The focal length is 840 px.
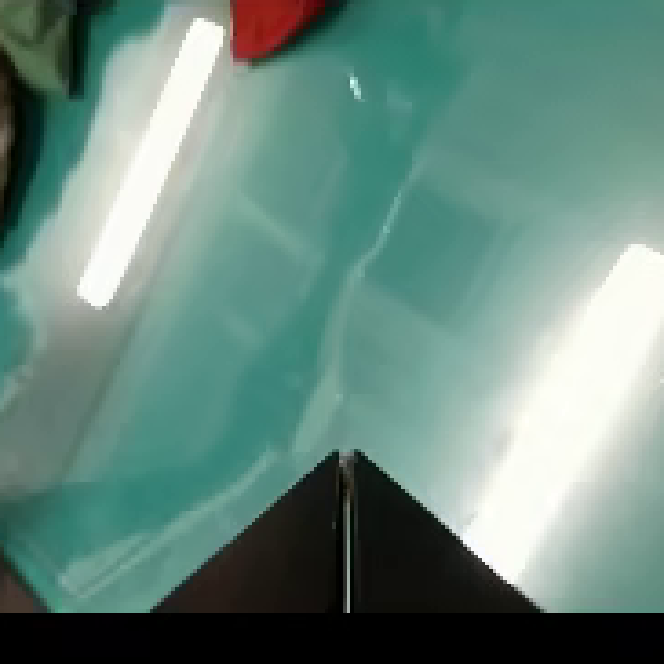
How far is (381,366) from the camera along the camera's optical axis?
457 millimetres

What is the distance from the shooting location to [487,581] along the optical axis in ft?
0.363

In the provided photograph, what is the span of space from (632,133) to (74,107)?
1.312 ft

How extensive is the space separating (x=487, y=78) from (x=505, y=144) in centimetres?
3.8

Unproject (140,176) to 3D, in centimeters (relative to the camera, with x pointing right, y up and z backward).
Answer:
(-13.1, 10.7, -57.2)

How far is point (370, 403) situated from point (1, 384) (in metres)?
0.321

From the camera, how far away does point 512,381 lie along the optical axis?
418 millimetres

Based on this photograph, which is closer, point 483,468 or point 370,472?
point 370,472

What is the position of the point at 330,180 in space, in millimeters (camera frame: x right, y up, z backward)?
(-1, 88, -488)

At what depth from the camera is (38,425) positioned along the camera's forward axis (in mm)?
601

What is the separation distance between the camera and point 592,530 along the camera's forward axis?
1.284 feet

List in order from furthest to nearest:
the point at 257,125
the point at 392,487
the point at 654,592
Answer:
the point at 257,125 > the point at 654,592 > the point at 392,487

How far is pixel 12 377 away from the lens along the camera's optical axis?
0.623 meters

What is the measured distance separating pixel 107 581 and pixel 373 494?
1.495 ft

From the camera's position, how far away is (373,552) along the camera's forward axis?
121 mm

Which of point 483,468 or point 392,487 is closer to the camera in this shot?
point 392,487

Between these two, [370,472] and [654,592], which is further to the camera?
[654,592]

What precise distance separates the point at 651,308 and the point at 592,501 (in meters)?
0.093

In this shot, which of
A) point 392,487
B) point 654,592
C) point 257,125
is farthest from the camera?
point 257,125

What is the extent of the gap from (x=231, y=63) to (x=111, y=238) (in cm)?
14.6

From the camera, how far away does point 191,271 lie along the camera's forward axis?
539 mm

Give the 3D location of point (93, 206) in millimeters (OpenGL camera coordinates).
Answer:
(-171, 90, -595)

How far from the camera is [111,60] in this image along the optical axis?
59.9 centimetres
